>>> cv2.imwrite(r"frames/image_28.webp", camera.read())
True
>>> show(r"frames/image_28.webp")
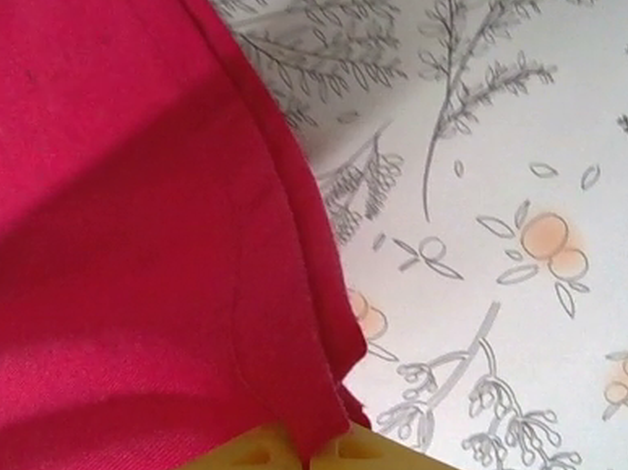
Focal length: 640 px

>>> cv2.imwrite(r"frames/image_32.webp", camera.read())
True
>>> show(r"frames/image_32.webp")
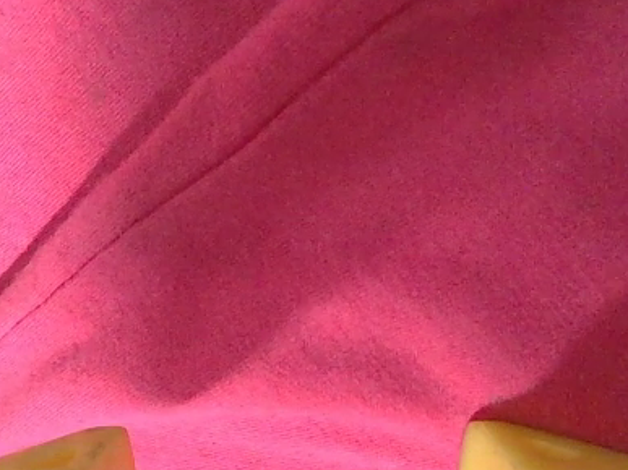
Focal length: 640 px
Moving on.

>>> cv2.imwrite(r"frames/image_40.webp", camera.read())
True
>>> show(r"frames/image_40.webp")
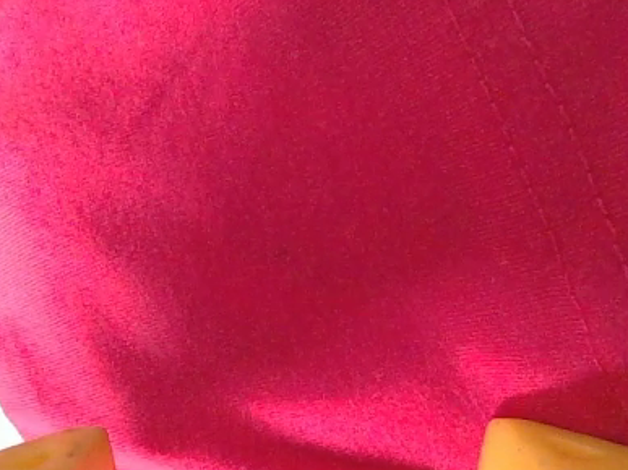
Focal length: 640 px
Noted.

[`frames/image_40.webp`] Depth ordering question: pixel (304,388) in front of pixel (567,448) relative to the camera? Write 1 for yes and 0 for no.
0
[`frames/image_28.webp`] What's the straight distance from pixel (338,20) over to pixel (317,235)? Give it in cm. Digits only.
6.0
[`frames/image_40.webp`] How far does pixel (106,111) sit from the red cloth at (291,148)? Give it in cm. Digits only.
3.6
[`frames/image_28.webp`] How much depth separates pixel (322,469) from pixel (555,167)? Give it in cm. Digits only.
9.5
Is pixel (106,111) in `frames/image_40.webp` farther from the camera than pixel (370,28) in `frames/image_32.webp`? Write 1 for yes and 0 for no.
1
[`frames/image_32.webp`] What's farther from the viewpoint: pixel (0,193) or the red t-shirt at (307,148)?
pixel (0,193)
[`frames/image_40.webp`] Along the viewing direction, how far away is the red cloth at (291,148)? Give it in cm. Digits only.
10.2
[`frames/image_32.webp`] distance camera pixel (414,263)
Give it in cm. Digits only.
8.5
